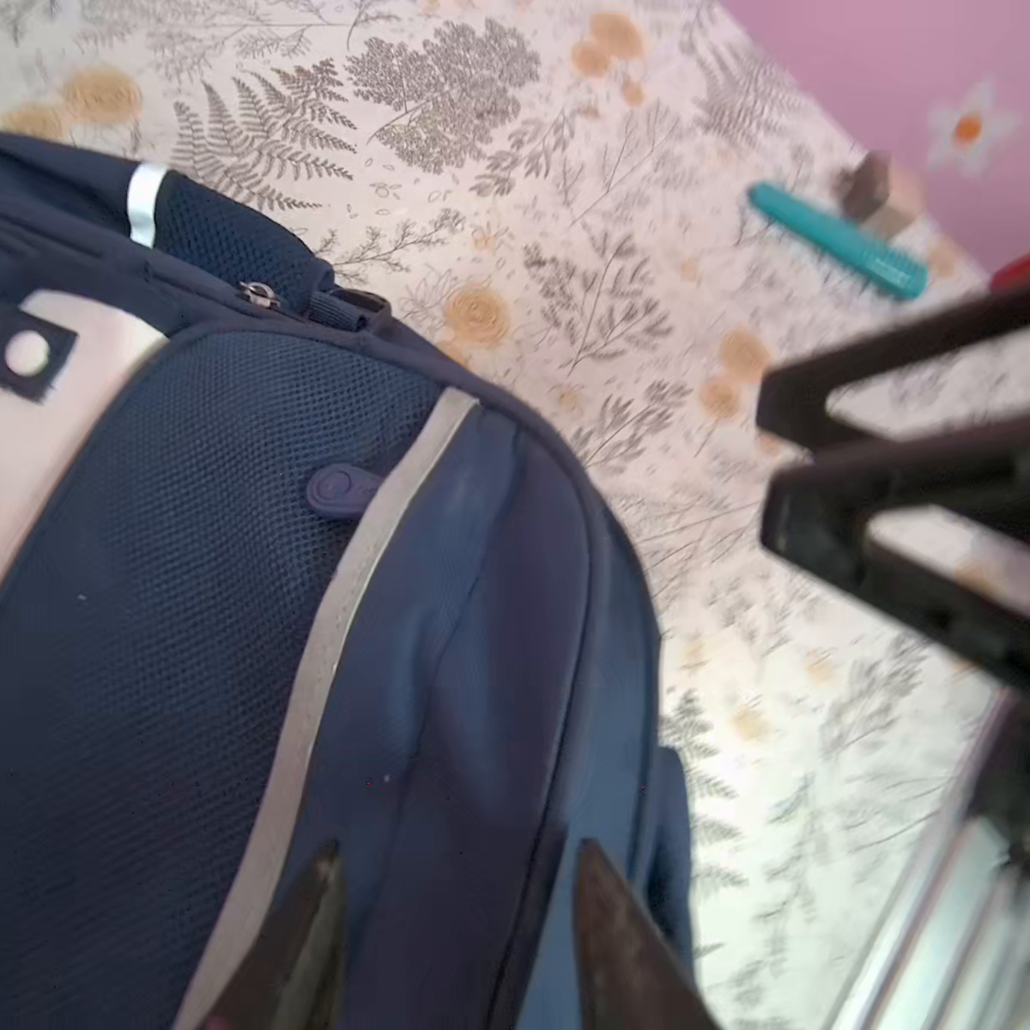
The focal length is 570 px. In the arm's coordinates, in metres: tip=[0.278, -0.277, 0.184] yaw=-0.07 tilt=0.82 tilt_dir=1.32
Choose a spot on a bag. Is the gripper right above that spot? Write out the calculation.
Bag: at (147, 588)
Spot straight below the gripper: (382, 801)
Error right in the image ≈ -0.077 m
Error up in the image ≈ 0.061 m
Image right, in the arm's axes = (cos(yaw), sin(yaw)) = (cos(-0.07), sin(-0.07)) = (0.998, -0.070)
Image up, in the arm's axes = (-sin(yaw), cos(yaw)) = (0.070, 0.998)
Move = error right · image right + error up · image up = -0.077 · (0.998, -0.070) + 0.061 · (0.070, 0.998) = (-0.073, 0.066) m
Target = tip + move = (0.278, -0.277) + (-0.073, 0.066) = (0.205, -0.211) m
Length of the move = √((-0.073)² + 0.066²) = 0.098 m
Lined up (within 0.02 m)? 0.098 ≥ 0.02, so no
